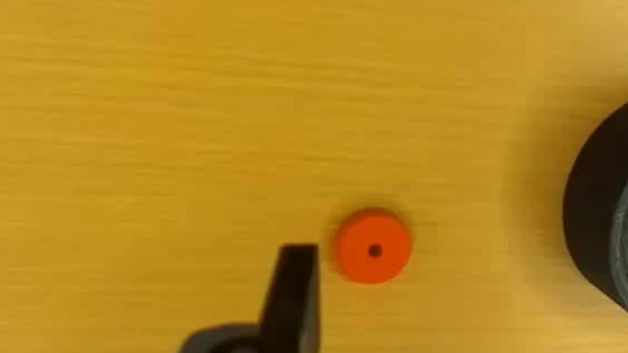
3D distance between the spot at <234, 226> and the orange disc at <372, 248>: 6.8 centimeters
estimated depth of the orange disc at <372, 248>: 39.9 centimeters
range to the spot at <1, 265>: 37.2 centimeters
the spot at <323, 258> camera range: 39.8 centimeters
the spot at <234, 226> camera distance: 38.5 centimeters
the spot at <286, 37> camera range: 36.5 centimeters
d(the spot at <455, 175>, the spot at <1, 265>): 21.0 centimeters
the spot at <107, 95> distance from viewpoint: 36.0 centimeters
